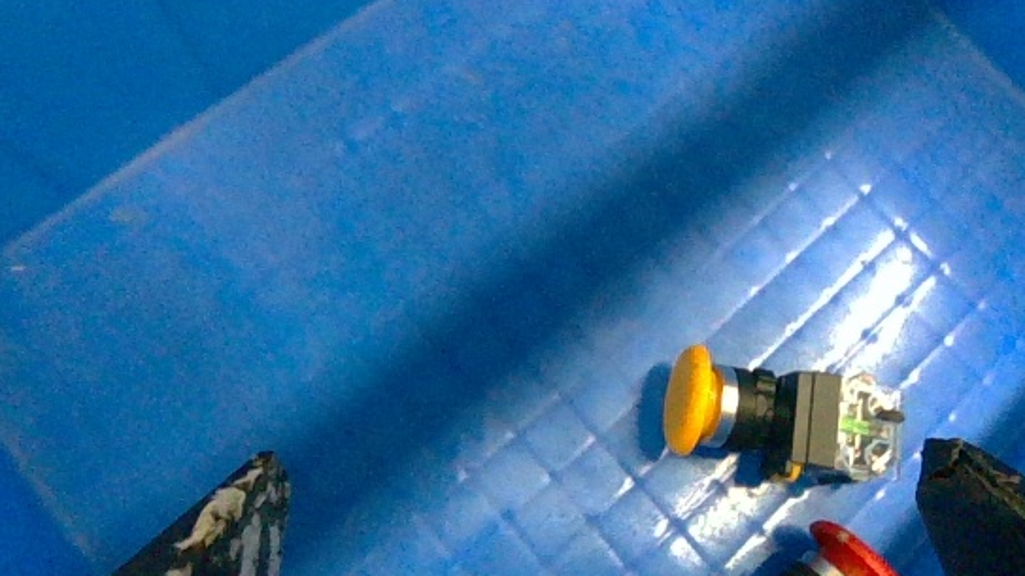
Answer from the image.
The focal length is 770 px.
est. length of the yellow button at x=706, y=403 = 1.4 inches
the red button at x=848, y=571 to the yellow button at x=706, y=403 straight line = 2.7 inches
